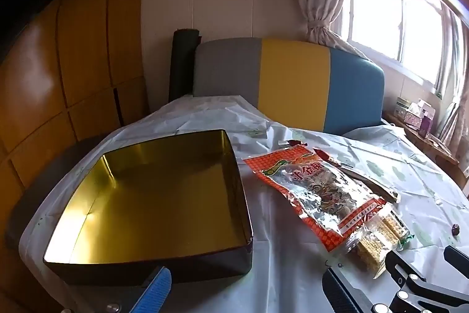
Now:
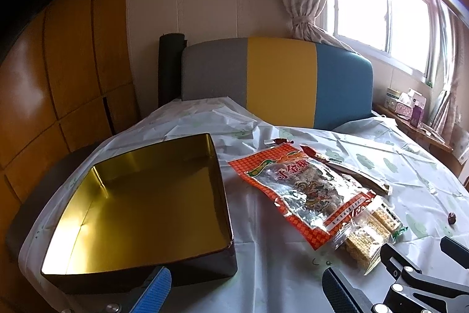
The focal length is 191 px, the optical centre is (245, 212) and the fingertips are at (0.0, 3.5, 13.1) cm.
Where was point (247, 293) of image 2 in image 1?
[261, 291]
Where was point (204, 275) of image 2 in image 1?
[217, 272]
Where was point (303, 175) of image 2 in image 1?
[318, 178]
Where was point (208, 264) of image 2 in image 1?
[221, 261]
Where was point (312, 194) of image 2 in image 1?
[327, 197]
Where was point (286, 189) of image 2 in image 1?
[301, 190]
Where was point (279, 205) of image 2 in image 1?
[295, 206]
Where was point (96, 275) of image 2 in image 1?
[100, 266]
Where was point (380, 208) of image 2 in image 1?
[389, 214]
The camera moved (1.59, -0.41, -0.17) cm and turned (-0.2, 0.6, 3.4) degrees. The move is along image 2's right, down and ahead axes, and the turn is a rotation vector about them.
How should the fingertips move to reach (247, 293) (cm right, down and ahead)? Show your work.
Match in image 1: (261, 291)
Lens distortion: small
Without the rotation = (261, 291) rotated by (0.2, -0.6, -3.4) degrees = (264, 289)
Disparity in x = 264 - 247 = 17 px
Pixels from centre = 264 - 245 = 19 px
Depth = (focal length * move right - pixels from centre * move ahead) / disparity = (191 * 1.59 - 19 * (-0.17)) / 17 = (303.69 - (-3.23)) / 17 = 306.92 / 17 = 18.1 cm
Right of the camera ~ 0.2 cm
Down from the camera ~ 8.2 cm
Offset = (right, down, depth) - fingertips = (0.2, 8.2, 18.1) - (0.0, 3.5, 13.1) = (0.2, 4.7, 5.0) cm
Between the fingers? no
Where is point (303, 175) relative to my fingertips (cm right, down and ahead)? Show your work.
Match in image 1: (318, 178)
Lens distortion: too large to triangulate
Depth by eye ~ 27.8 cm
Right of the camera ~ 8.9 cm
Down from the camera ~ -5.5 cm
Offset = (right, down, depth) - fingertips = (8.9, -5.5, 27.8) - (0.0, 3.5, 13.1) = (8.9, -9.0, 14.7) cm
Between the fingers? no
